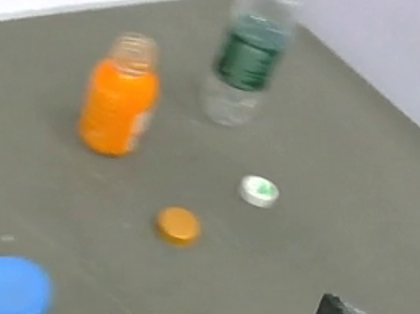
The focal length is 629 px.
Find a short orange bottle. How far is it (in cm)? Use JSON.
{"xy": [119, 95], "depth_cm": 58.1}
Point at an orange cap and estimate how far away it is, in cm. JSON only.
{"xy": [179, 225], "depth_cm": 58.8}
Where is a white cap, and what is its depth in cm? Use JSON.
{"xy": [260, 191], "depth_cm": 64.9}
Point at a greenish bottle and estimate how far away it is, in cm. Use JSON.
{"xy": [251, 41], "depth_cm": 62.9}
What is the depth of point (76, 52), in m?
0.74
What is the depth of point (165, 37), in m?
0.81
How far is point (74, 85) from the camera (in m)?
0.70
